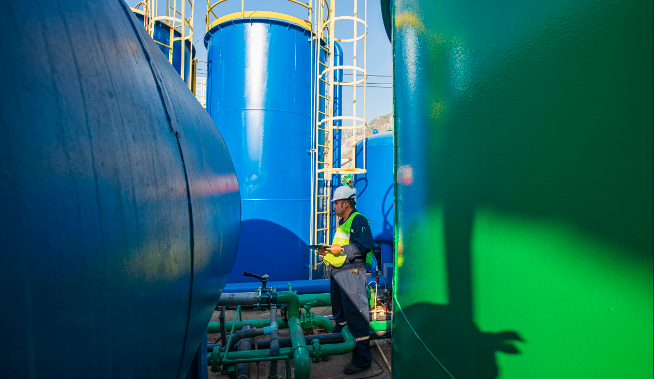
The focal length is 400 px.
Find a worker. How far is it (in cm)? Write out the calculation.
Position in the image: (350, 276)
Edges: (345, 186), (356, 373)
Size in pixels = √((356 − 345)² + (373 − 186)²) = 187 px
True size ≈ 176.1 cm
Distance = focal length × true size / size in pixels = 400 × 176.1 / 187 = 376.7 cm
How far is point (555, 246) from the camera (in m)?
1.506
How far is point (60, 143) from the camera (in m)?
1.222
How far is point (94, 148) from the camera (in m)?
1.278
